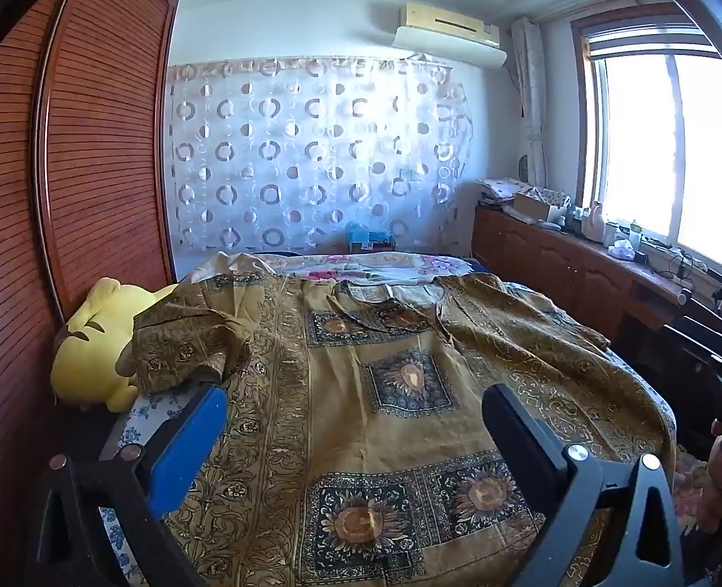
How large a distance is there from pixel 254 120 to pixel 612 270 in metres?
2.132

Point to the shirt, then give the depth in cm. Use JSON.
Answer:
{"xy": [400, 367], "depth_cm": 29.9}

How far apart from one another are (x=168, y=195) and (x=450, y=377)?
6.829ft

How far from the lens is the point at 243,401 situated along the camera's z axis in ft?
0.749

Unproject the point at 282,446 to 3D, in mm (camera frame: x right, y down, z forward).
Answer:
(-58, 113, 202)

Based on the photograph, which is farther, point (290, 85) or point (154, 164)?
point (290, 85)

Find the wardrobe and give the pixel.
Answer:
(103, 144)

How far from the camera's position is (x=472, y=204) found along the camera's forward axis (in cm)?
211.2

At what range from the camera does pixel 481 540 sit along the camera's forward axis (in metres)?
0.137

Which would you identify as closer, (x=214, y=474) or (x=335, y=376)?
(x=214, y=474)

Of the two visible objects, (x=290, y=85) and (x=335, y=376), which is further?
(x=290, y=85)

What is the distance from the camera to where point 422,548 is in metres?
0.139

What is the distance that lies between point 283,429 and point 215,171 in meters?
1.941

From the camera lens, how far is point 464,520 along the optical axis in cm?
15.5

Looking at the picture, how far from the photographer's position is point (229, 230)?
188.2 centimetres

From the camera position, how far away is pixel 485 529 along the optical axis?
5.71 inches

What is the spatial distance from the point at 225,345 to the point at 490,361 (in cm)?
27.8

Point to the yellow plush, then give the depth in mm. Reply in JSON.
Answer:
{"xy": [98, 347], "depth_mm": 439}

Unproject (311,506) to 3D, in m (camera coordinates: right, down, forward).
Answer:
(-0.031, 0.137, 0.160)

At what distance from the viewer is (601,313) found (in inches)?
43.11
